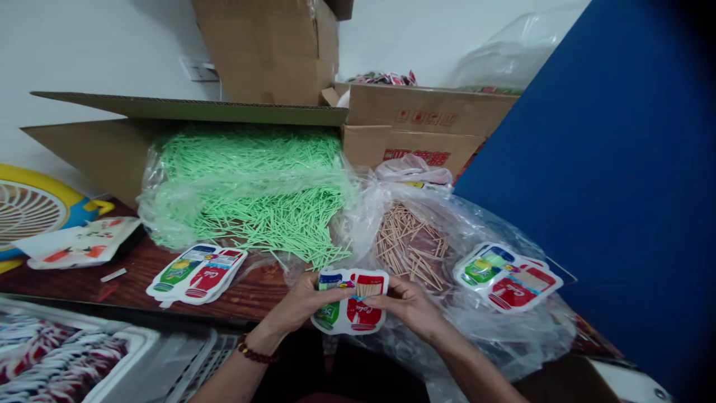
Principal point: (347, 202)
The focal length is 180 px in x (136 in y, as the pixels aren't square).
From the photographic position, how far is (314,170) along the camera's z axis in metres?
0.525

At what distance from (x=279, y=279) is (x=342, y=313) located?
0.176 m

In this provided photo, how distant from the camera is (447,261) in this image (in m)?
0.423

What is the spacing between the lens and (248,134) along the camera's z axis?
551 mm

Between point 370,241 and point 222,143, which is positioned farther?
point 222,143

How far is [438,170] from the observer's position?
1.815ft

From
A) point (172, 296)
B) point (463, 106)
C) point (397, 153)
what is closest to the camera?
point (172, 296)

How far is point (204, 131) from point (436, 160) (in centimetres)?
80.0

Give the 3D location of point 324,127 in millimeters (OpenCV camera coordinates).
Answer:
(-73, -322, 567)

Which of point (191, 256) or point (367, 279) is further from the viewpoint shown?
point (191, 256)

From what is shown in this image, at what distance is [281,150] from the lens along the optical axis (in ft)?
1.743

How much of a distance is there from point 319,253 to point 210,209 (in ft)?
1.117

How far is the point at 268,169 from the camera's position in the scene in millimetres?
503

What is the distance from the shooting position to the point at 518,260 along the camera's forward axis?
36.6cm

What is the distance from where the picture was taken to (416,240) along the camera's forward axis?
1.631ft

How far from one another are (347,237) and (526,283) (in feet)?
1.229

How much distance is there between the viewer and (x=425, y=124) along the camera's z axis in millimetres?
559

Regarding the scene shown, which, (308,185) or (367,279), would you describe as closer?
(367,279)

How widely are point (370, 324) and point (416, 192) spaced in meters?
0.392

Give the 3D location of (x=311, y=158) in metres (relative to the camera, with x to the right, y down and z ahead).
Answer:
(-0.110, -0.185, 0.547)

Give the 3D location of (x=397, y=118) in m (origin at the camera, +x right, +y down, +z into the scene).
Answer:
(0.159, -0.348, 0.548)

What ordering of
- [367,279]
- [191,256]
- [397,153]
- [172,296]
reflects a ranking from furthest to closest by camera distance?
[397,153], [191,256], [172,296], [367,279]

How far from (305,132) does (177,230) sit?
482 millimetres
